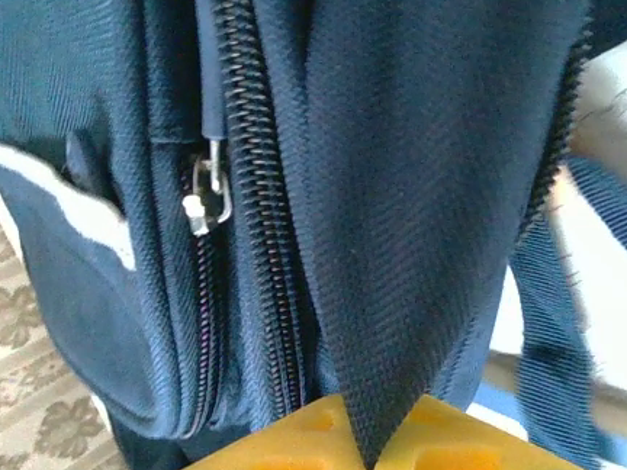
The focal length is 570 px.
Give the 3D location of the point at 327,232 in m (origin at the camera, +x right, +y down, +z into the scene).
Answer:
(0.002, 0.000, 0.086)

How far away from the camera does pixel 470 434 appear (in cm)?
7.4

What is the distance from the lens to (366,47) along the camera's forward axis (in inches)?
3.25

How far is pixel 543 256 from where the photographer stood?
0.15 m

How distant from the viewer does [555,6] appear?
7.8 cm

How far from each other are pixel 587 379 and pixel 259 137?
12.1 centimetres

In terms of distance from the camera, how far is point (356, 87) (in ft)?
0.27

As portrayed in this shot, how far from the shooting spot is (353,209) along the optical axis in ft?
0.28

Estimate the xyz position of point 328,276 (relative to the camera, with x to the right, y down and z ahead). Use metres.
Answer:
(0.002, 0.006, 0.085)

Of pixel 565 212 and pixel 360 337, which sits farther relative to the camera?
pixel 565 212

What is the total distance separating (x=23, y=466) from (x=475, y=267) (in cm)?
68.5

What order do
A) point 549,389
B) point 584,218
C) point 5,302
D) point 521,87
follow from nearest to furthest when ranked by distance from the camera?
point 521,87
point 584,218
point 549,389
point 5,302

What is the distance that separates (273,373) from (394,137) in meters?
0.06

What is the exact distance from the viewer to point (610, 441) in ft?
0.53

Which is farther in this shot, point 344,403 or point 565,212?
point 565,212

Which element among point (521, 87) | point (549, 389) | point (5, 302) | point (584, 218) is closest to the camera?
point (521, 87)

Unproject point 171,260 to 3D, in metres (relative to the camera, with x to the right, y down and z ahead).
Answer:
(-0.030, 0.005, 0.126)

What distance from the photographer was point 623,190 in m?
0.13

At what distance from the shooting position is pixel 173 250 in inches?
4.94

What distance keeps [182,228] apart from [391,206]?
57mm

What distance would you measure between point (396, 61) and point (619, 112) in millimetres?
69
